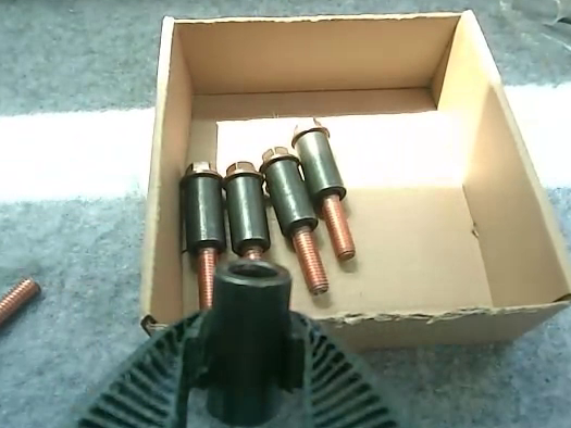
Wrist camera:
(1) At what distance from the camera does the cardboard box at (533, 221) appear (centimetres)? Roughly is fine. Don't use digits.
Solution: nineteen centimetres
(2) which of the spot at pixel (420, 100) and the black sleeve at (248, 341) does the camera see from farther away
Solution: the spot at pixel (420, 100)
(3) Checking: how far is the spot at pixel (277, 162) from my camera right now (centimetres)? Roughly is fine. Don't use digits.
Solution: twenty-four centimetres
